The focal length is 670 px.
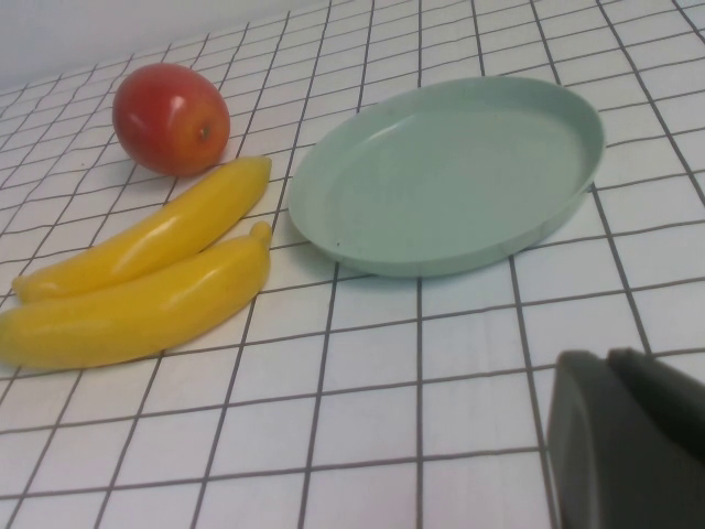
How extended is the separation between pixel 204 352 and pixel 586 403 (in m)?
0.292

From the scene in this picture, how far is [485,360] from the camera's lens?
303 millimetres

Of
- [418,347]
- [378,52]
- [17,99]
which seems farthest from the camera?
[17,99]

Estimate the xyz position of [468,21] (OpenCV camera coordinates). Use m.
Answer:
(0.101, -0.217, 0.569)

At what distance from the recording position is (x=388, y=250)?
374mm

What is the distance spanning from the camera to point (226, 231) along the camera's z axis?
1.438ft

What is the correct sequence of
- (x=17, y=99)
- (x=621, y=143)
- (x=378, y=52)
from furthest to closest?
1. (x=17, y=99)
2. (x=378, y=52)
3. (x=621, y=143)

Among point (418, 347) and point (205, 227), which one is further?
point (205, 227)

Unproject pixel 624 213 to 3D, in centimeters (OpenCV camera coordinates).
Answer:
(14.0, -3.4, 34.4)

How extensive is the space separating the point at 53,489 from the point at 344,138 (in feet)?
0.899

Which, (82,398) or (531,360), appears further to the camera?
(82,398)

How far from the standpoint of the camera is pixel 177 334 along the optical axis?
14.19 inches

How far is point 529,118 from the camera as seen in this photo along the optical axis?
0.424 m

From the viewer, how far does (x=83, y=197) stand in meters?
0.540

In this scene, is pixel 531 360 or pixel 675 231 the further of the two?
pixel 675 231

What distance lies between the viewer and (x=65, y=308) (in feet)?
1.221

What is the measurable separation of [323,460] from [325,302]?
0.098m

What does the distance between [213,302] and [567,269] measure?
0.184 meters

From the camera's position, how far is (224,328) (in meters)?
0.371

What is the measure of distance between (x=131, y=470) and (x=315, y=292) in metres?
0.129

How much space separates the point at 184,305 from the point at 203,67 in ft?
1.284

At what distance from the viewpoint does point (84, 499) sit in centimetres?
31.5

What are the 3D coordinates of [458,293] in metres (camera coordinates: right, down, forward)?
(0.055, 0.008, 0.338)
